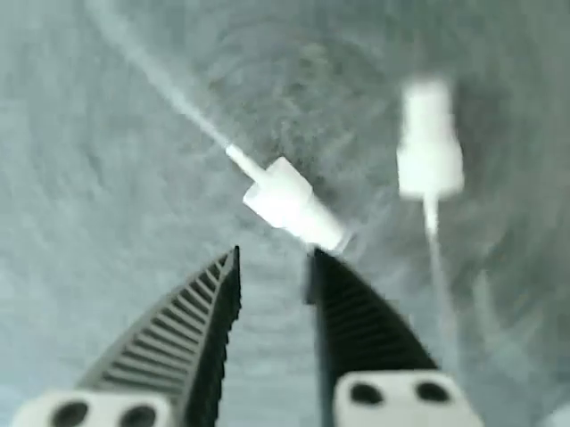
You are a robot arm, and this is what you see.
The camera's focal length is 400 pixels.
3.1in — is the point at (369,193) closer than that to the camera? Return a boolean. false
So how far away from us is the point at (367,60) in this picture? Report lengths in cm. 14.8cm
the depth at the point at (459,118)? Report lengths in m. 0.152m
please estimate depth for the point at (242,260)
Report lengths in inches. 6.9in
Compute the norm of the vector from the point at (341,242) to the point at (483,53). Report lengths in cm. 8.7cm
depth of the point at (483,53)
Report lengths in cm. 14.5cm
